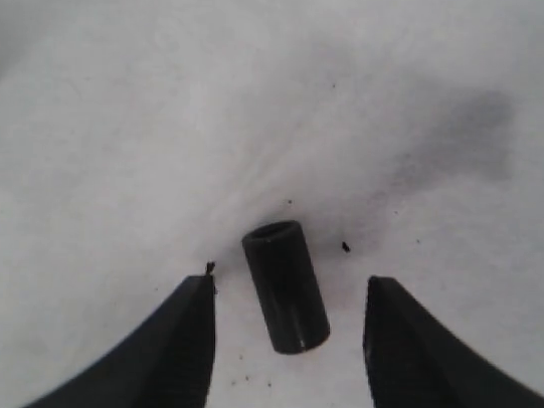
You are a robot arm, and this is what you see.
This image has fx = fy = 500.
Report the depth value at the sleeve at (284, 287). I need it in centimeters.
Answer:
Approximately 14.6 cm.
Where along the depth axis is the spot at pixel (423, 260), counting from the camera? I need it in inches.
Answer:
It's 6.3 in away.
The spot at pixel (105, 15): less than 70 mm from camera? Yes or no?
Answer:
no
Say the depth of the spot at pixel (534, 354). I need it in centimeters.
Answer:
Its depth is about 16.4 cm.
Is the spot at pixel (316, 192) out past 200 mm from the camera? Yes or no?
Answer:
no
